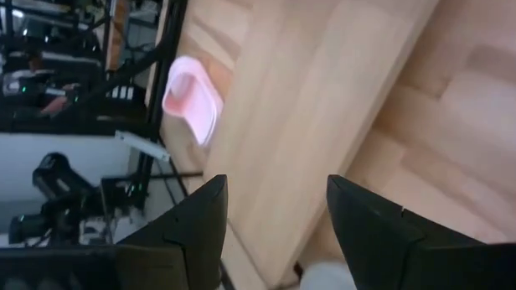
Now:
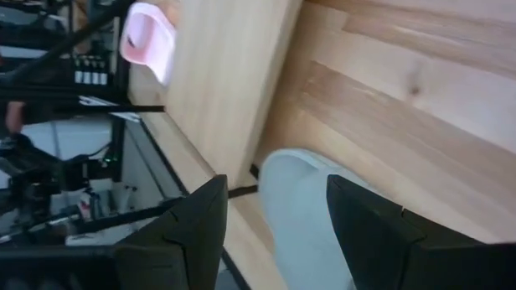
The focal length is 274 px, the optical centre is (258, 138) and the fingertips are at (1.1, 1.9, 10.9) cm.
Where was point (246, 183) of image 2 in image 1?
[287, 281]
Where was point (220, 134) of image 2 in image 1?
[264, 226]
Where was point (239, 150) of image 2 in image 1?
[288, 246]
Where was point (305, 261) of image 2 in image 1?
out of view
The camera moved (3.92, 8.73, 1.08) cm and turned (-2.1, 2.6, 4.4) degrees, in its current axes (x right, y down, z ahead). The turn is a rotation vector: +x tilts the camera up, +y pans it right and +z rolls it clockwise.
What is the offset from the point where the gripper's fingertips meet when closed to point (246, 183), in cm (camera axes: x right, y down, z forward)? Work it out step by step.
Same point in image 1: (287, 281)
Lens distortion: small
Without the rotation = (287, 281) rotated by (2.1, -2.6, -4.4) degrees = (284, 266)
Disparity in y = 266 - 183 = 83 px
Pixels from centre = 266 - 138 = 128 px
Depth = (focal length × move down - pixels from centre × move ahead) / disparity = (274 × 8.73 - 128 × 1.08) / 83 = (2392.02 - 138.24) / 83 = 2253.78 / 83 = 27.2 cm
Right of the camera = (x - centre x) × depth / focal length = (246 - 258) × 27.2 / 274 = -1.2 cm
Down from the camera = (y - centre y) × depth / focal length = (183 - 138) × 27.2 / 274 = 4.5 cm
From the fingertips = (right, down, depth) - fingertips = (-1.2, 4.5, 27.2) - (1.1, 1.9, 10.9) = (-2.3, 2.6, 16.3) cm
Between the fingers? no
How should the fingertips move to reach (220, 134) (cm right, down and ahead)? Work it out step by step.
Same point in image 1: (264, 226)
Lens distortion: small
Without the rotation = (264, 226) rotated by (2.1, -2.6, -4.4) degrees = (258, 215)
Disparity in y = 215 - 134 = 81 px
Pixels from centre = 215 - 138 = 77 px
Depth = (focal length × move down - pixels from centre × move ahead) / disparity = (274 × 8.73 - 77 × 1.08) / 81 = (2392.02 - 83.16) / 81 = 2308.86 / 81 = 28.5 cm
Right of the camera = (x - centre x) × depth / focal length = (220 - 258) × 28.5 / 274 = -4.0 cm
Down from the camera = (y - centre y) × depth / focal length = (134 - 138) × 28.5 / 274 = -0.4 cm
From the fingertips = (right, down, depth) - fingertips = (-4.0, -0.4, 28.5) - (1.1, 1.9, 10.9) = (-5.1, -2.3, 17.6) cm
Between the fingers? no
